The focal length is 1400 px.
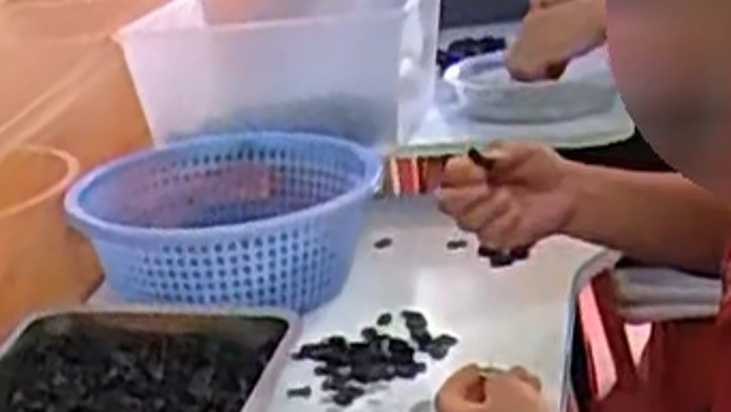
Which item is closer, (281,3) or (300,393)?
(300,393)

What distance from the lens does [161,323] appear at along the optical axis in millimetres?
1165

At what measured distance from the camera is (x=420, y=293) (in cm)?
127.8

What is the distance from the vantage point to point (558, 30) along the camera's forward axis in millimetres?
1564

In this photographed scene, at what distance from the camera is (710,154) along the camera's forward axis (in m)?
1.078

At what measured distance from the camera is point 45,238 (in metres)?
1.266

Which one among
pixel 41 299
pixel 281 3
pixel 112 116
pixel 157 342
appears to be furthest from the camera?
pixel 281 3

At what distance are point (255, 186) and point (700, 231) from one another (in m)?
0.452

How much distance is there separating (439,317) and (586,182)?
22.6 centimetres

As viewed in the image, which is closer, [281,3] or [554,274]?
[554,274]

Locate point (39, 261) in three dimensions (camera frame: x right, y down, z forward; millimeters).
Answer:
(-301, 51, 1276)

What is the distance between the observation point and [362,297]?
123.2 cm

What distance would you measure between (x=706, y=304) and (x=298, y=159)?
0.576 m

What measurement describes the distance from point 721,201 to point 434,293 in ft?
0.949

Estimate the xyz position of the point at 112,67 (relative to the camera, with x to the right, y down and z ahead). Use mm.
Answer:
(-257, -141, 1411)

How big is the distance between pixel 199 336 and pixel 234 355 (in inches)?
1.52

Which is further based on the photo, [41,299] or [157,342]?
[41,299]

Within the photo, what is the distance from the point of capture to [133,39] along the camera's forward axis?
5.004 feet

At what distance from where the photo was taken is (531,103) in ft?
4.919

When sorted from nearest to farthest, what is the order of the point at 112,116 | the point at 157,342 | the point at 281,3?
the point at 157,342, the point at 112,116, the point at 281,3

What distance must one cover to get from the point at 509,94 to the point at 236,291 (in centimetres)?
44.9

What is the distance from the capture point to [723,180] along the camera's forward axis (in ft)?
3.610

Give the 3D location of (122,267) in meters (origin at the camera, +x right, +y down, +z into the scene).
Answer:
(-0.214, 0.055, 1.222)
